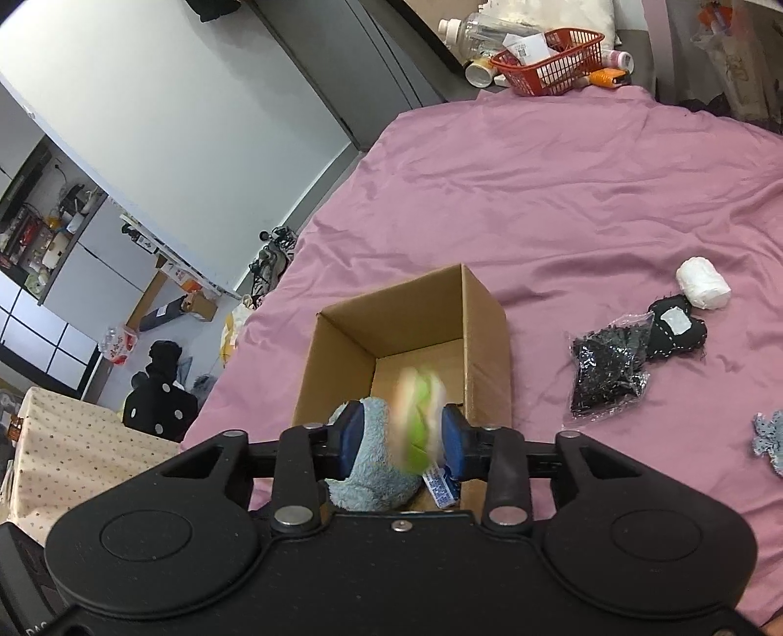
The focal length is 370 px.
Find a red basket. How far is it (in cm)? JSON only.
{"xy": [553, 76], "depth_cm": 46.1}
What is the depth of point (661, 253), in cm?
25.4
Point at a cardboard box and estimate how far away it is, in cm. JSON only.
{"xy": [439, 321], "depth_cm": 31.9}
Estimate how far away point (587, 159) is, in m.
0.371
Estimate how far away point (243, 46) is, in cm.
104.0
